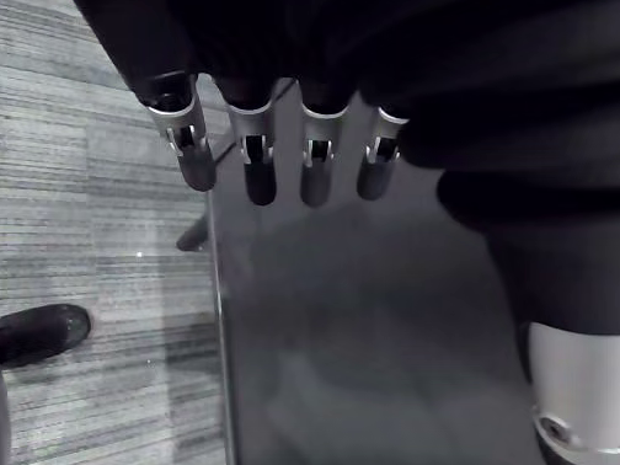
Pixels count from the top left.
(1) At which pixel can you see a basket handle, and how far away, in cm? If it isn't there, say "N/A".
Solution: N/A
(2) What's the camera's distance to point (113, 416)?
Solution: 55.8 centimeters
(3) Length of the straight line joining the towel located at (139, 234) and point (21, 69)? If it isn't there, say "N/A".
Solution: N/A
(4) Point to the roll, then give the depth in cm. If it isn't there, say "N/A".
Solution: N/A
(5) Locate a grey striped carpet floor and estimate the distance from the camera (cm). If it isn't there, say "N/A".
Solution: (64, 192), 57.3 centimeters
